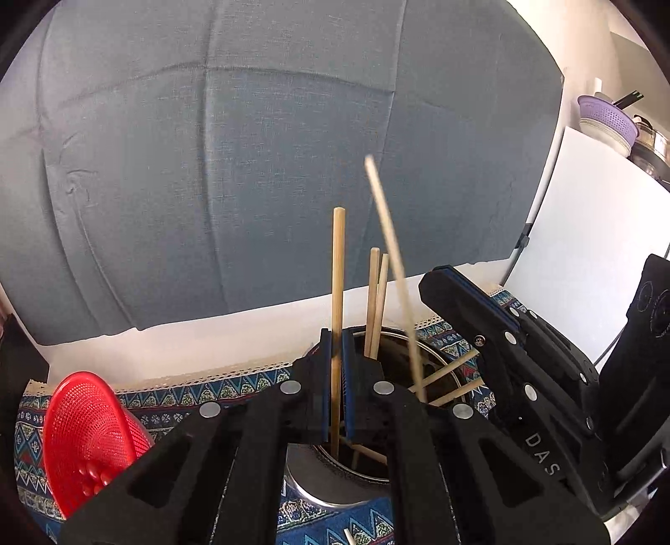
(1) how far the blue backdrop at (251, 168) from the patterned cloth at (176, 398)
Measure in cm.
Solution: 26.9
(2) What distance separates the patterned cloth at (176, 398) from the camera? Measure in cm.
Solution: 23.1
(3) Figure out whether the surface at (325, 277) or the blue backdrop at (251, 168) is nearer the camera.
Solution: blue backdrop at (251, 168)
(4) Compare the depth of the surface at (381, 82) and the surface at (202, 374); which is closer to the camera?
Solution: surface at (381, 82)
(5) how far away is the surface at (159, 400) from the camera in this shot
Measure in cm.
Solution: 22.1
